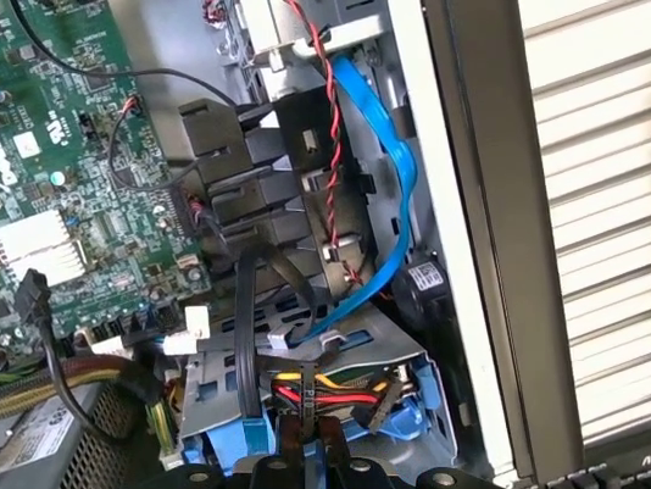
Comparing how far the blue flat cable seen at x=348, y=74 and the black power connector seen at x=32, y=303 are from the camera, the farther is the black power connector.
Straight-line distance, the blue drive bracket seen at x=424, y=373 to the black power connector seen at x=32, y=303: 20.0 cm.
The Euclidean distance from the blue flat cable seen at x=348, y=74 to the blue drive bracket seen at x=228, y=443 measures 15.6 cm.
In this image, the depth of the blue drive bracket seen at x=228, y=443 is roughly 20.6 cm.
